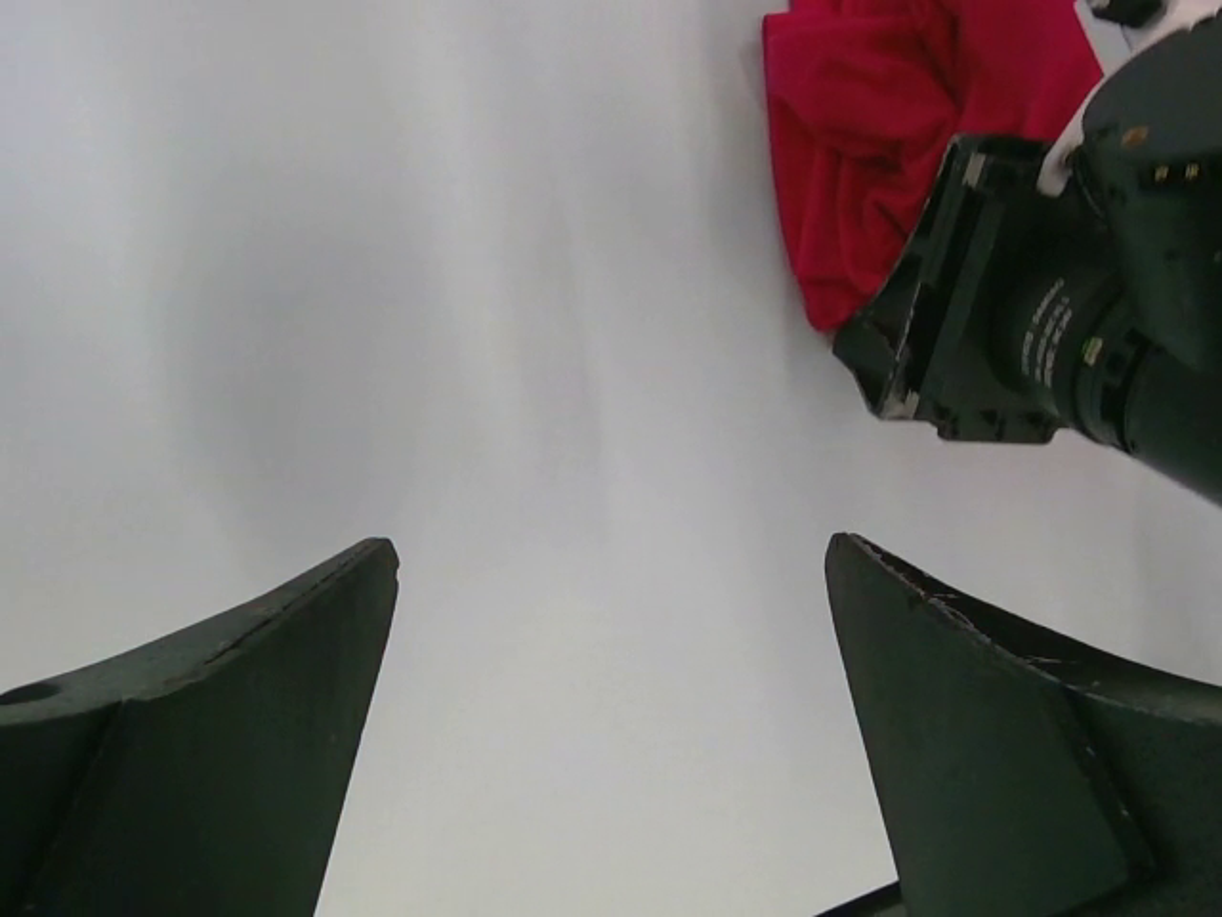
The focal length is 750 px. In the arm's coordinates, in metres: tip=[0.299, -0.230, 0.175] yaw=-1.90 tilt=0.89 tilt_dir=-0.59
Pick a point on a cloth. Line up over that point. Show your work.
Cloth: pixel (871, 81)
Where the gripper would land: (488, 497)
Error right in the picture: about 0.161 m
Error up in the picture: about 0.176 m
Picture right, in the arm's axes = (cos(yaw), sin(yaw)) = (cos(-1.90), sin(-1.90)) = (-0.323, -0.946)
Picture up, in the arm's axes = (-sin(yaw), cos(yaw)) = (0.946, -0.323)
Move = error right * picture right + error up * picture up = 0.161 * (-0.323, -0.946) + 0.176 * (0.946, -0.323) = (0.114, -0.209) m
Target = tip + move = (0.299, -0.230) + (0.114, -0.209) = (0.413, -0.439) m
Distance to move = sqrt(0.114^2 + (-0.209)^2) = 0.238 m
Lined up before moving (within 0.02 m)? 0.238 >= 0.02, so no
